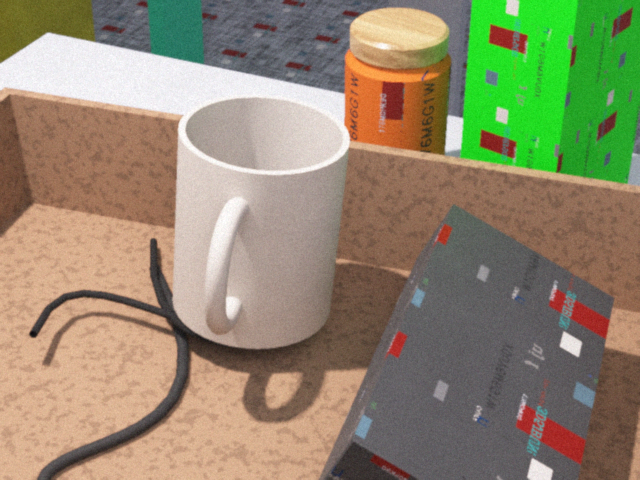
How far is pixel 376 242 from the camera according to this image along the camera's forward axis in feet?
2.283

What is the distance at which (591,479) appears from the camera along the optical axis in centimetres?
56.4

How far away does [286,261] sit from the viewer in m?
0.592

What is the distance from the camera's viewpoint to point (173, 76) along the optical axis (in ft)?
2.979

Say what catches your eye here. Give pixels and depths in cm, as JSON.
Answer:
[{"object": "mug", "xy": [260, 217], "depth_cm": 57.5}]

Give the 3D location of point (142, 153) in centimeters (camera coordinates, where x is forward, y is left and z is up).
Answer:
(71.2, 10.0, 4.9)

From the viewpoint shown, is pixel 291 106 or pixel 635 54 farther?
pixel 635 54

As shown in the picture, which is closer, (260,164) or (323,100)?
(260,164)

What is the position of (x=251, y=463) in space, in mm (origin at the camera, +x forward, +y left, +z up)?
(571, 31, -101)

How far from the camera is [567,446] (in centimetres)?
52.1

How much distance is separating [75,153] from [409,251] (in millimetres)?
201

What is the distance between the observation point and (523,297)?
583 millimetres

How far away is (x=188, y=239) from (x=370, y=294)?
12.4 centimetres

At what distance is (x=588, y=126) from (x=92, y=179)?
28.2cm

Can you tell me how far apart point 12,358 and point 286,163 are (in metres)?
0.169

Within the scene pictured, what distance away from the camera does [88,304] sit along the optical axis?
0.672 metres

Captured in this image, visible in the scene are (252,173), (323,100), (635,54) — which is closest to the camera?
(252,173)

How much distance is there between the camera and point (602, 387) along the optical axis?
0.617 m
